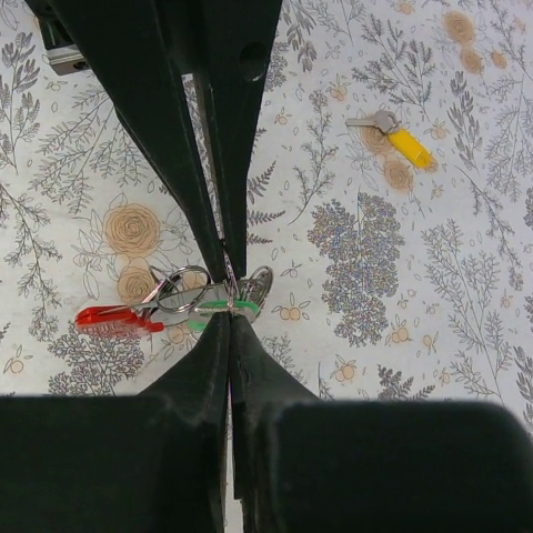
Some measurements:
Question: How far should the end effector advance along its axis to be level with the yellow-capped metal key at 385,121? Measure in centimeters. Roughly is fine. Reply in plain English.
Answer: For the fingertips to be even with the yellow-capped metal key at 385,121, the arm must advance 27 cm.

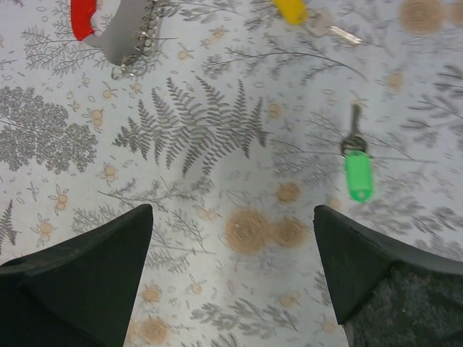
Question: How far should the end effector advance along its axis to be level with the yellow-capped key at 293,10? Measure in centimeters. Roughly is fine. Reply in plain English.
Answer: For the fingertips to be even with the yellow-capped key at 293,10, the arm must advance 21 cm.

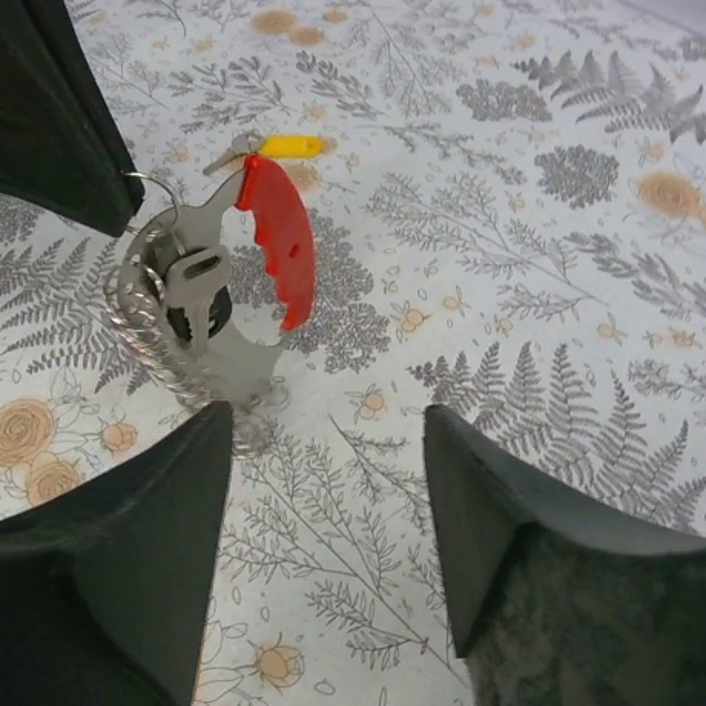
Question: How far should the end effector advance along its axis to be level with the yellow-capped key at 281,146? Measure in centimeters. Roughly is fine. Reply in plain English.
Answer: For the fingertips to be even with the yellow-capped key at 281,146, the arm must advance 30 cm.

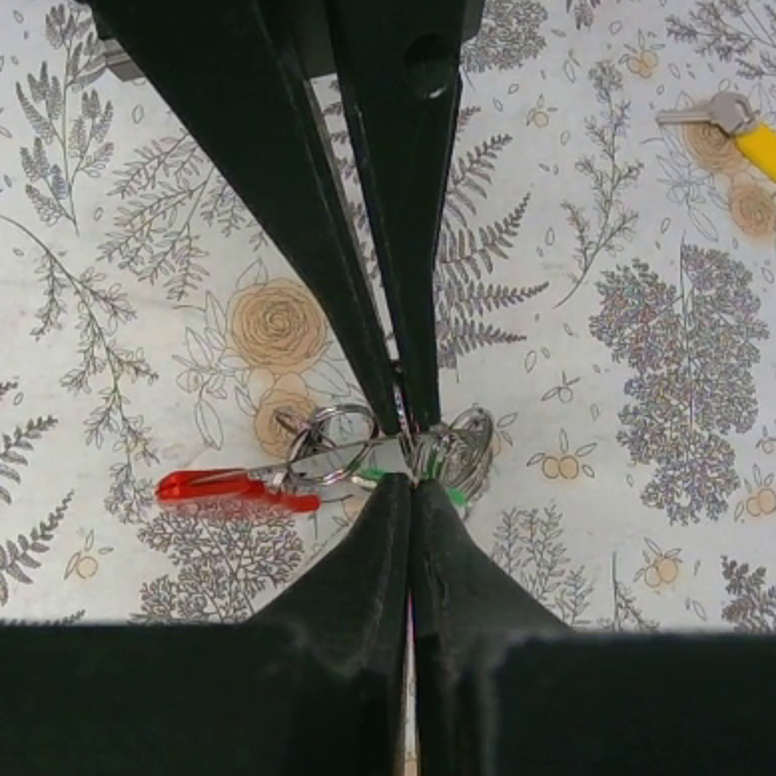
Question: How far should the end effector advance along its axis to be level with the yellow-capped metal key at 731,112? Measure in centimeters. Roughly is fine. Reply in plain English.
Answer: For the fingertips to be even with the yellow-capped metal key at 731,112, the arm must advance 27 cm.

